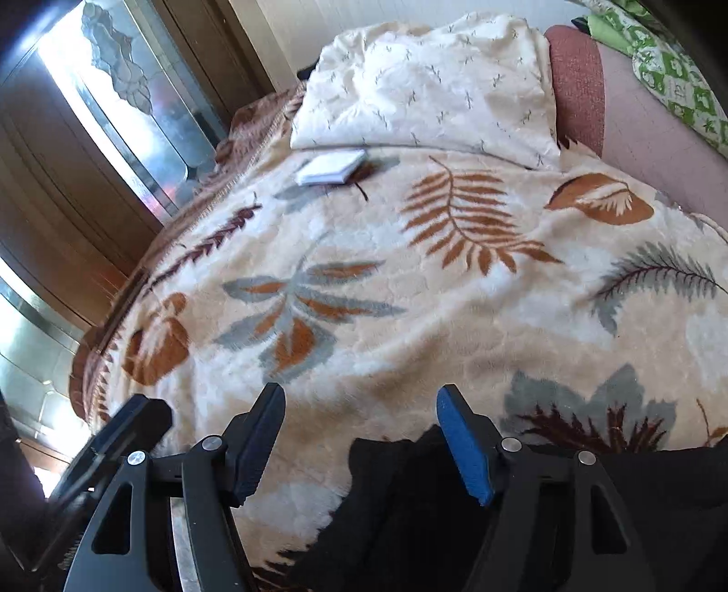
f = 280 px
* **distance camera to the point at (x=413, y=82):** 25.4 cm
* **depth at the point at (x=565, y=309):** 16.3 cm
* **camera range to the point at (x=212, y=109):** 61.4 cm
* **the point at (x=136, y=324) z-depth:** 27.9 cm
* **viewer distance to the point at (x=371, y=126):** 30.0 cm
